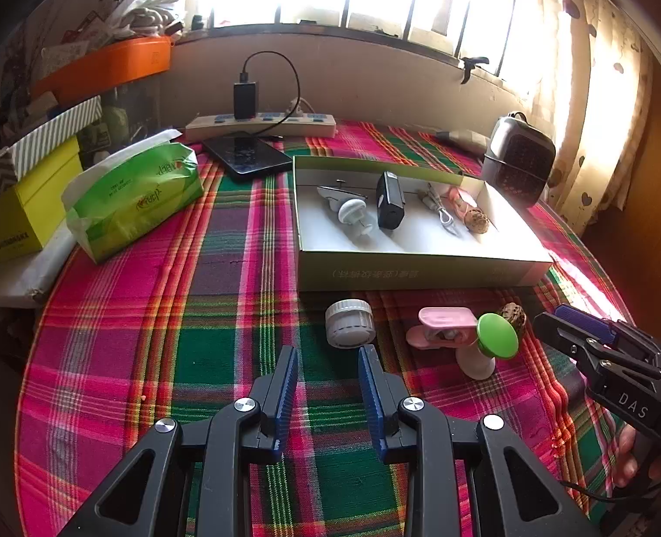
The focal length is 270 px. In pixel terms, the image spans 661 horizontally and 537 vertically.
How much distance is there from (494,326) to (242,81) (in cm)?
47.8

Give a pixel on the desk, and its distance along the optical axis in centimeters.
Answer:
[223, 320], 15.6 centimeters

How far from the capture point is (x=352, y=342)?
0.146 m

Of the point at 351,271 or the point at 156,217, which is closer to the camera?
the point at 351,271

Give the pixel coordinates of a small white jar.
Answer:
(350, 323)

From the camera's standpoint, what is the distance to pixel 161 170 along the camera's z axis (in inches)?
8.18

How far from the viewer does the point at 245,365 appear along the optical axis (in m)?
0.138

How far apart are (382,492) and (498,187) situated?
0.397m

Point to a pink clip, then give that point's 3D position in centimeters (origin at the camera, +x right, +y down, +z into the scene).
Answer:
(445, 326), at (6.7, 3.3, 14.3)

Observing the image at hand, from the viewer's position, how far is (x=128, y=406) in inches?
4.13

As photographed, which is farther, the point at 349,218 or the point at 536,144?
the point at 536,144

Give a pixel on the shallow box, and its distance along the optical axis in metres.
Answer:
(422, 273), 0.179 metres

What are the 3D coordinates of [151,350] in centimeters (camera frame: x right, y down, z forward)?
(-11.1, 4.9, 13.3)

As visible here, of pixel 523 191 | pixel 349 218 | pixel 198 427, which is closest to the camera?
pixel 198 427

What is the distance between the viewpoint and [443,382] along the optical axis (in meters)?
0.143

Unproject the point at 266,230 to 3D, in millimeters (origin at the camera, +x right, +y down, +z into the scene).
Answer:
(-54, -33, 221)

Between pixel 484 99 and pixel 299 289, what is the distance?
0.713 meters

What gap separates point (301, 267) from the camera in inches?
6.32

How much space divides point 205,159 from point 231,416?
1.129ft

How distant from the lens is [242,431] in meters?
0.066

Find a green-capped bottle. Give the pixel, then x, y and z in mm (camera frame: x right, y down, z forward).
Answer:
(492,342), at (96, 42, 133)

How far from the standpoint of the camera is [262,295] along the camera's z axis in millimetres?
174
